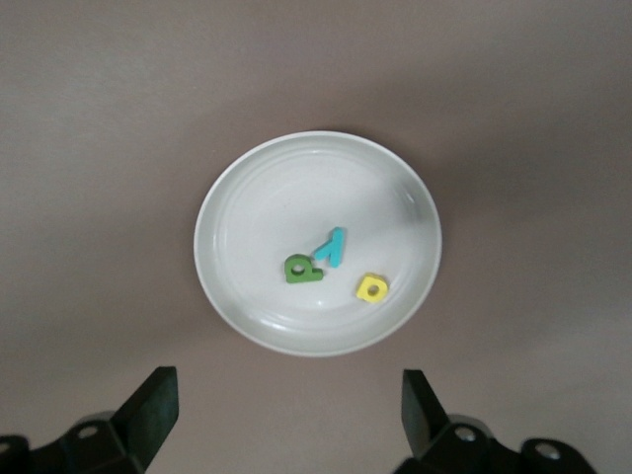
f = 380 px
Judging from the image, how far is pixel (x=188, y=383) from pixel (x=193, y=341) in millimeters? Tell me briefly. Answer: Estimated: 54 mm.
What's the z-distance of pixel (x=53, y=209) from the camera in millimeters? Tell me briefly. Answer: Roughly 311 mm.
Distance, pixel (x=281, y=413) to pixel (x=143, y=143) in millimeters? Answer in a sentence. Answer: That's roughly 300 mm.
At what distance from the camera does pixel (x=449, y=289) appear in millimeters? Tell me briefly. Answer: Estimated at 354 mm.
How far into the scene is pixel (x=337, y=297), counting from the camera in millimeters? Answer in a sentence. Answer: It's about 348 mm away.
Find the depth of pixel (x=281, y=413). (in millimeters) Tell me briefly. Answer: Roughly 407 mm from the viewpoint.
